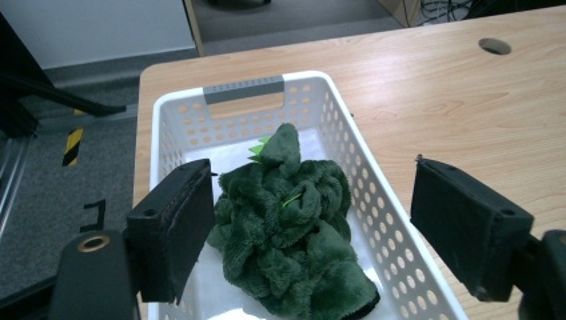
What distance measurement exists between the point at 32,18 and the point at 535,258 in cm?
157.8

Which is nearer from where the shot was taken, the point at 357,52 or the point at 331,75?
the point at 331,75

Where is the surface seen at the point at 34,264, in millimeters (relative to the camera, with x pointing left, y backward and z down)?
(738, -851, 310)

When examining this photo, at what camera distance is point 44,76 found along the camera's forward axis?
102.9 cm

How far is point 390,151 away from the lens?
0.332m

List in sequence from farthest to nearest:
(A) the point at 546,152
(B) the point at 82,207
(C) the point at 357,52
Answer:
1. (B) the point at 82,207
2. (C) the point at 357,52
3. (A) the point at 546,152

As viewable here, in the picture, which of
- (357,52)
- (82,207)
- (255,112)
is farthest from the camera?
(82,207)

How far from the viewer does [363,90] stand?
39.5cm

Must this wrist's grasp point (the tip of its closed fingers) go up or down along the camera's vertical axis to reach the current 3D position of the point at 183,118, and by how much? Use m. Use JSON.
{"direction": "up", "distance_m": 0.050}

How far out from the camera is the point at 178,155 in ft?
0.975

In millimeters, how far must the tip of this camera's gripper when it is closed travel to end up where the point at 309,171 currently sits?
111

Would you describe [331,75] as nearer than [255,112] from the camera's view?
No

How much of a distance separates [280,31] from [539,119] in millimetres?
1400

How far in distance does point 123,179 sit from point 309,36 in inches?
44.43

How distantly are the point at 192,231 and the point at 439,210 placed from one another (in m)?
0.072

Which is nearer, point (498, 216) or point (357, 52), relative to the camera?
point (498, 216)

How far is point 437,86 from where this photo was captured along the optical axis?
1.316 ft

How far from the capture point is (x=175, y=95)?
0.275m

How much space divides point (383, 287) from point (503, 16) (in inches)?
21.88

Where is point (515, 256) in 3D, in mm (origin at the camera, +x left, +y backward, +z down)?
(-54, -66, 22)

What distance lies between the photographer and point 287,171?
0.213 meters

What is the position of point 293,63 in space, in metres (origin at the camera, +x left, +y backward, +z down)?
(-0.014, -0.430, -0.144)

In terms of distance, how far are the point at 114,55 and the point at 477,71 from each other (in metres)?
1.426

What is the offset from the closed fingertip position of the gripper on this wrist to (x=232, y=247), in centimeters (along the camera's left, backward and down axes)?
(4.0, -6.4, 4.6)

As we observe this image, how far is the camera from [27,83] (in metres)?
0.998

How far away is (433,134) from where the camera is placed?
34.9 cm

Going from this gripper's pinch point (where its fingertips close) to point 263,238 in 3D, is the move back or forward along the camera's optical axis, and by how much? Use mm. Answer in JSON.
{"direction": "forward", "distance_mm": 68}
